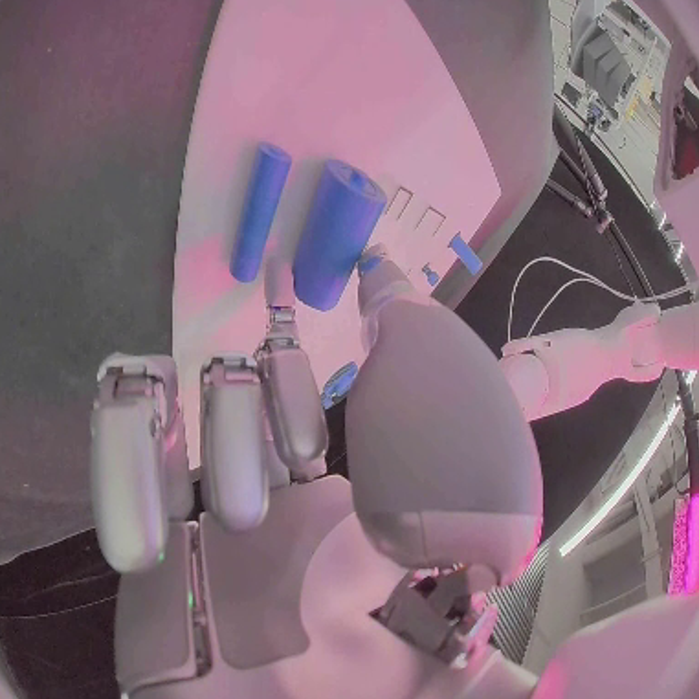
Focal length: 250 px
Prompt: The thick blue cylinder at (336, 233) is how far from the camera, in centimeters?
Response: around 10.8 centimeters

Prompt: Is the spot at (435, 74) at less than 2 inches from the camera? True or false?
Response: false

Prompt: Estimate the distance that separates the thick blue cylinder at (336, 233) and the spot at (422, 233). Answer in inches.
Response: around 4.1 inches

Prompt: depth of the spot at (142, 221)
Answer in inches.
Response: around 2.7 inches

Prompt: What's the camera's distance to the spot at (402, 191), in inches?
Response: around 5.6 inches

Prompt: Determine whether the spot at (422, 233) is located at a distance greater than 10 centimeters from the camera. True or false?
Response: true

